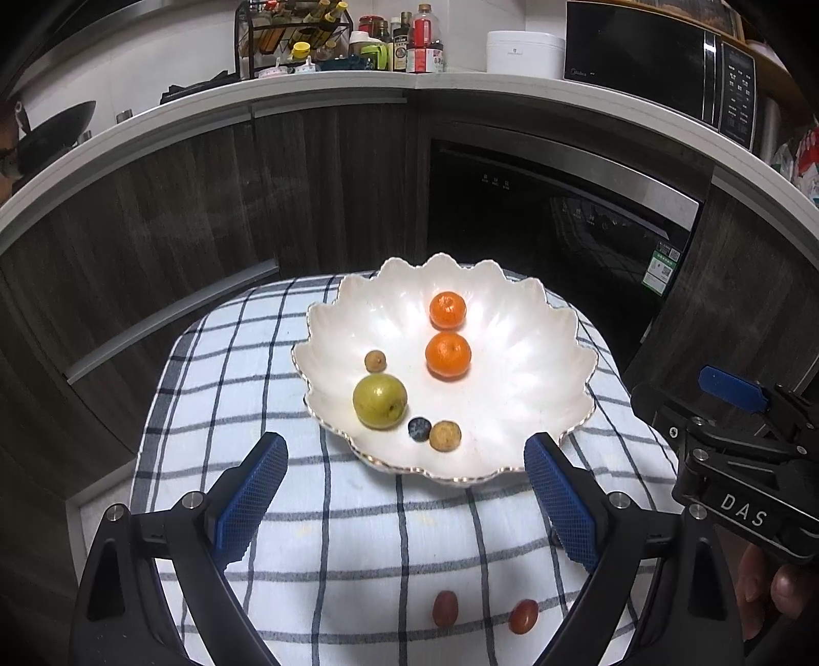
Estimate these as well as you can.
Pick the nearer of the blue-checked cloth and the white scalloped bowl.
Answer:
The blue-checked cloth.
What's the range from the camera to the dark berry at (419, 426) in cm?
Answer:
Roughly 26.9 cm.
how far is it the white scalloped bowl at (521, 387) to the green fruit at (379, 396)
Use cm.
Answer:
Roughly 15.4 cm.
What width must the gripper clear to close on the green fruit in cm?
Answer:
Roughly 4.6 cm.
